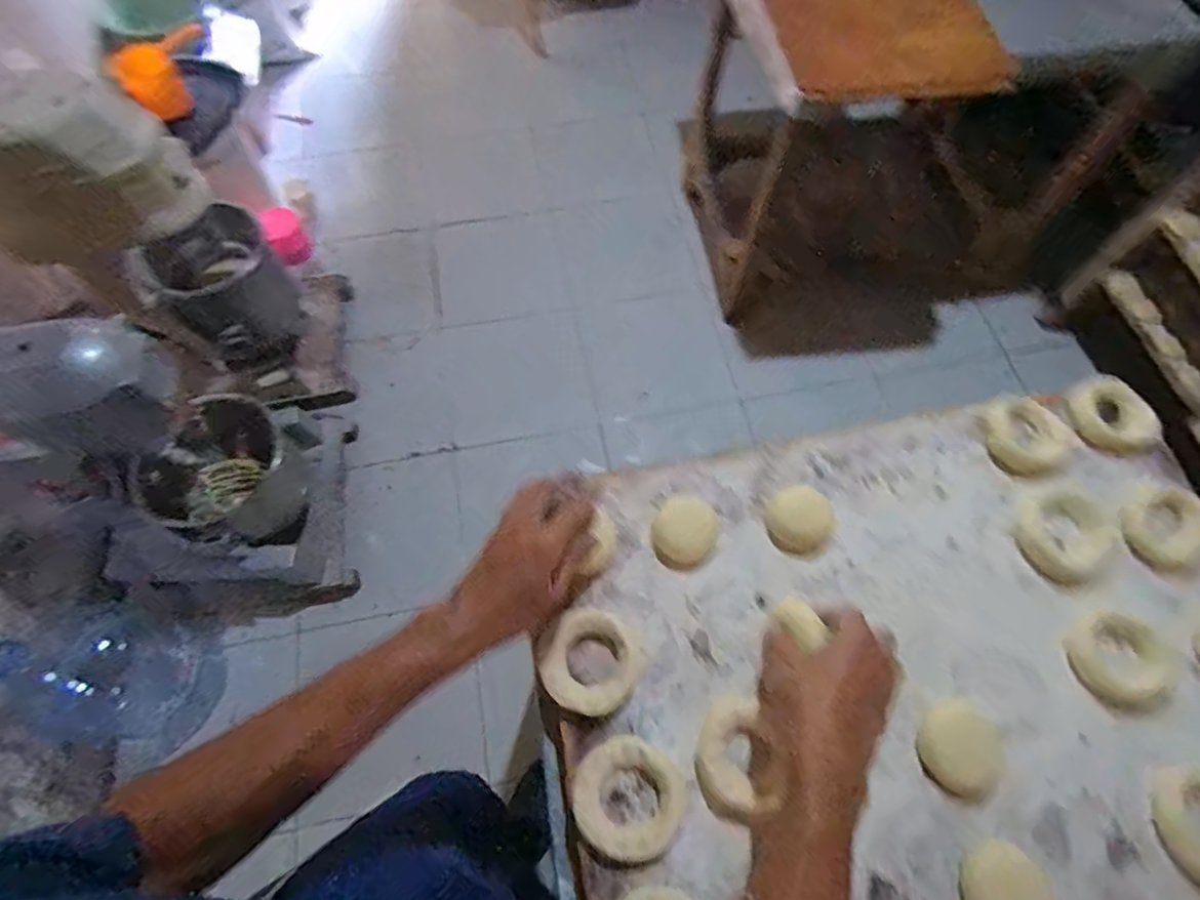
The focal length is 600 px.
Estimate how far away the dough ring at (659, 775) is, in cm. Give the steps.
Opposite edges: (629, 735), (629, 866)
Real size: about 9.7 cm
Size in pixels = 866 - 735 = 131 px
Distance from the camera = focal length * real size / size in pixels = 600 * 9.7 / 131 = 44.4 cm
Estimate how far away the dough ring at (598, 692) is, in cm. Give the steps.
Opposite edges: (614, 616), (568, 712)
Real size: about 8.6 cm
Size in pixels = sqrt((614 - 568)^2 + (712 - 616)^2) = 106 px
Distance from the camera = focal length * real size / size in pixels = 600 * 8.6 / 106 = 48.7 cm
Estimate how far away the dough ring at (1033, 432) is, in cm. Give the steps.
Opposite edges: (984, 438), (1075, 438)
Real size: about 8.5 cm
Size in pixels = 1075 - 984 = 91 px
Distance from the camera = focal length * real size / size in pixels = 600 * 8.5 / 91 = 56.0 cm
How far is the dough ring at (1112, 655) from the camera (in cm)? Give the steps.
Opposite edges: (1067, 660), (1173, 660)
Real size: about 8.6 cm
Size in pixels = 1173 - 1067 = 106 px
Distance from the camera = focal length * real size / size in pixels = 600 * 8.6 / 106 = 48.7 cm
